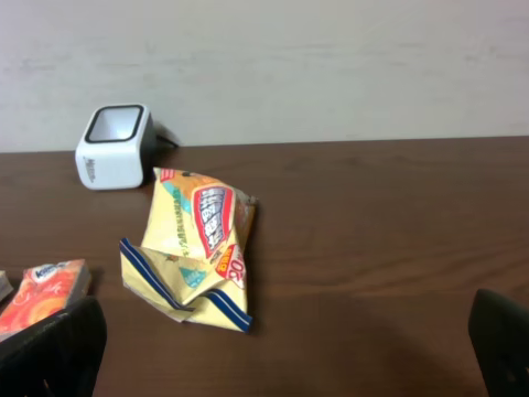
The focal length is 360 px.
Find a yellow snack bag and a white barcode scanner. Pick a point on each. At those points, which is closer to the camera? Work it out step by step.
Yellow snack bag: at (182, 269), depth ≈ 28.5 cm
White barcode scanner: at (116, 148), depth ≈ 47.2 cm
Comparison: 28.5 < 47.2
Closer to the camera: yellow snack bag
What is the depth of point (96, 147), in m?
0.474
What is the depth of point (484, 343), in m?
0.089
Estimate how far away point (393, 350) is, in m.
0.267
